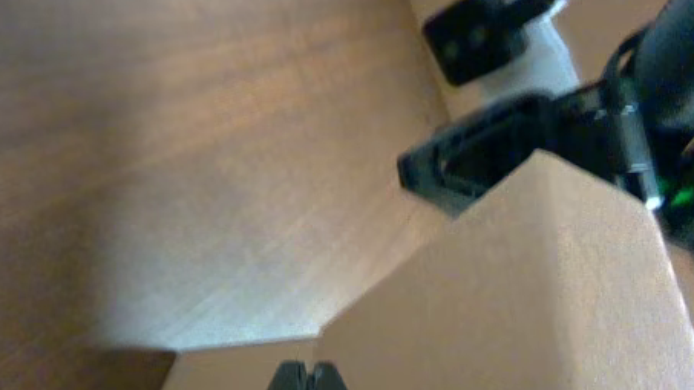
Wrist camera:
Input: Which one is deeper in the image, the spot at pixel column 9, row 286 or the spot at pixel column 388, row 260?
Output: spot at pixel column 388, row 260
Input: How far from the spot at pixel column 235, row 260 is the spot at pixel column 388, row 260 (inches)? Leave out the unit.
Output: 9.3
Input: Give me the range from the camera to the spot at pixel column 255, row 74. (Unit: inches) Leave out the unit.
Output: 16.2
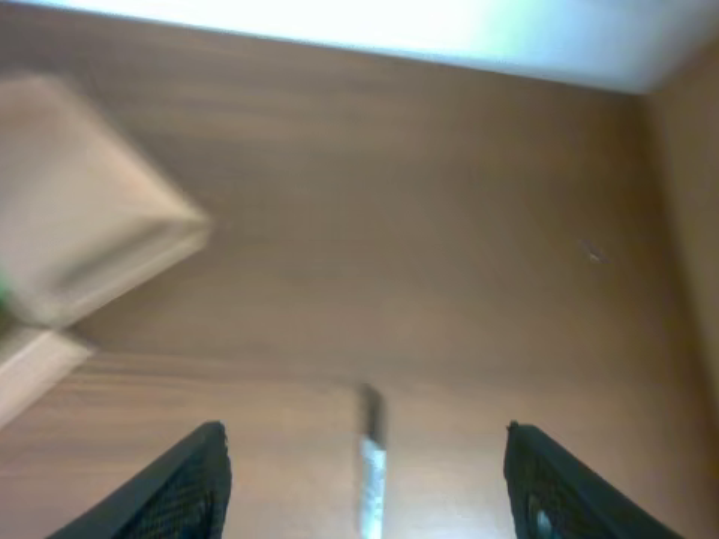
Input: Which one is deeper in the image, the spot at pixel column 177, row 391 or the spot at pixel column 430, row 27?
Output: spot at pixel column 430, row 27
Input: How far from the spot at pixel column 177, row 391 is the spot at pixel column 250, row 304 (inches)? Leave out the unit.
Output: 4.1
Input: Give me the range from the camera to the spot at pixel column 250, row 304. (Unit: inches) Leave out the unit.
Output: 19.1
